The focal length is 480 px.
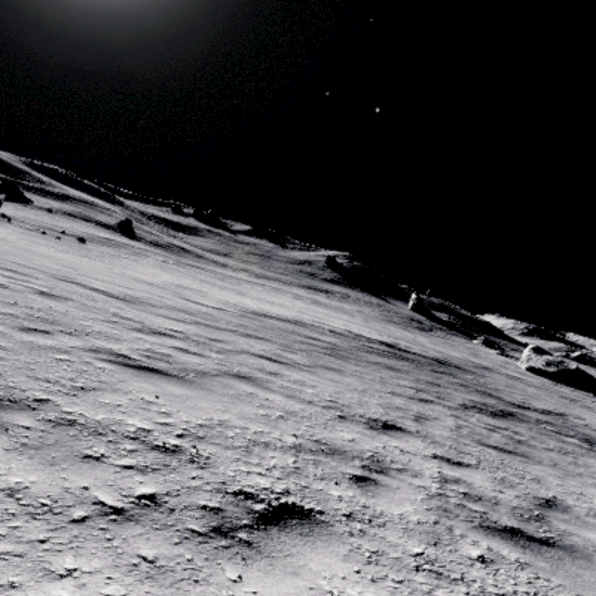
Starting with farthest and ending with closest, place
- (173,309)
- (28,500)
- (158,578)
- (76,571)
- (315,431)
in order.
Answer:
(173,309)
(315,431)
(28,500)
(158,578)
(76,571)

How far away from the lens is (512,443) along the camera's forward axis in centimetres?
863

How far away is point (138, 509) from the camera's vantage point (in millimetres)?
2326

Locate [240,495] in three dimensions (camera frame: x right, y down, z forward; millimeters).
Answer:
(-372, 1270, 2879)

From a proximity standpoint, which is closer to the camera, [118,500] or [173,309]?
[118,500]

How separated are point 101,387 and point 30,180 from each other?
67612 mm

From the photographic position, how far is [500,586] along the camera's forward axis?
282 cm

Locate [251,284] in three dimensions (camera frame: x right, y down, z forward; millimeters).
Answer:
(-3311, -716, 33832)

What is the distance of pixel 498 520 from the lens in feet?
13.4

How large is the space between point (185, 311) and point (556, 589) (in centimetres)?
1040

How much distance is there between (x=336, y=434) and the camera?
5252mm

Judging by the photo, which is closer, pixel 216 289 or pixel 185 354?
pixel 185 354

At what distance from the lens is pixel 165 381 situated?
5.13m

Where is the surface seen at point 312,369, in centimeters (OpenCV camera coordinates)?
(29, 152, 968)

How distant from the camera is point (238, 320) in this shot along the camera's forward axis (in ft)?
46.5

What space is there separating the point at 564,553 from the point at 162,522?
3.44m

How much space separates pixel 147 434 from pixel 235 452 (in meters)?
0.70

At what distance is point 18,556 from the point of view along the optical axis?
1694mm

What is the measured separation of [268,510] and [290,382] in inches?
185

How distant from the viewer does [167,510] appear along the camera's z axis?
2406 millimetres

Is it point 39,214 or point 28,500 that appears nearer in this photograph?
point 28,500

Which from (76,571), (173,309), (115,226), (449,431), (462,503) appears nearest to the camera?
(76,571)

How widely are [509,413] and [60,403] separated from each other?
12.5 meters
